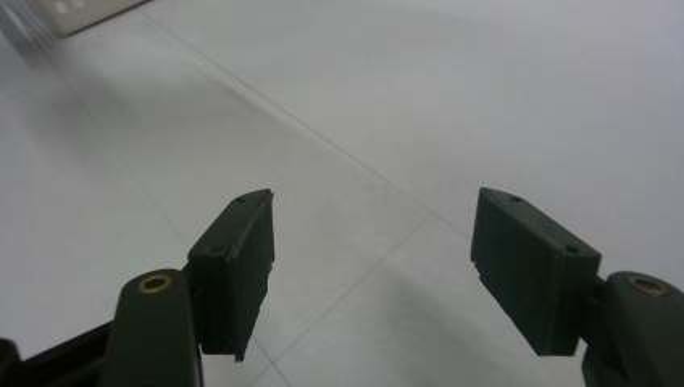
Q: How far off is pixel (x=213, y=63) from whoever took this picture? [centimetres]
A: 26.6 centimetres
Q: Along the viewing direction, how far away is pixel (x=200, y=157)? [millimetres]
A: 205 millimetres
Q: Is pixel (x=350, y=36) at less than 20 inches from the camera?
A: Yes
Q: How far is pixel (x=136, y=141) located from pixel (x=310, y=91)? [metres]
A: 0.115 metres
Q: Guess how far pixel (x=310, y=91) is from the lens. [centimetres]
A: 23.0 centimetres
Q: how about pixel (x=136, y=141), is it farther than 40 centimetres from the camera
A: No
